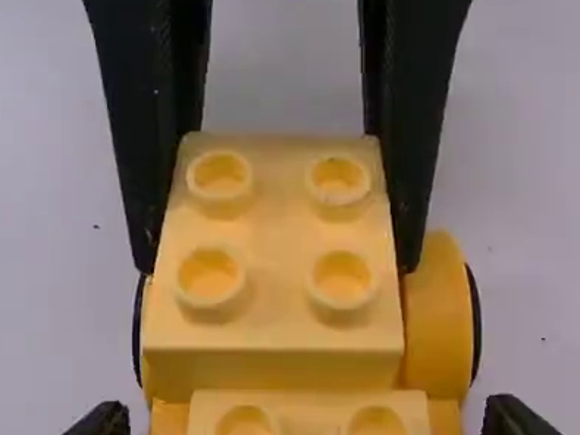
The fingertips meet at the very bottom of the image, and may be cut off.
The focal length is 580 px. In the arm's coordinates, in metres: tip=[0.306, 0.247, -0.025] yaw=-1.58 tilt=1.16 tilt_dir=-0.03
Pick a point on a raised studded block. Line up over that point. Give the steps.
Raised studded block: pixel (269, 303)
Where the gripper would land: (312, 432)
Offset right in the picture ≈ -0.006 m
Offset up in the picture ≈ 0.005 m
Picture right, in the arm's axes = (cos(yaw), sin(yaw)) = (cos(-1.58), sin(-1.58)) = (-0.009, -1.000)
Picture up, in the arm's axes = (-sin(yaw), cos(yaw)) = (1.000, -0.009)
Move = offset right × picture right + offset up × picture up = -0.006 × (-0.009, -1.000) + 0.005 × (1.000, -0.009) = (0.005, 0.006) m
Goal = tip + move = (0.306, 0.247) + (0.005, 0.006) = (0.311, 0.253) m
Length of the move = √(0.005² + 0.006²) = 0.008 m
Lined up before the move (within 0.02 m)? 0.008 < 0.02, so yes
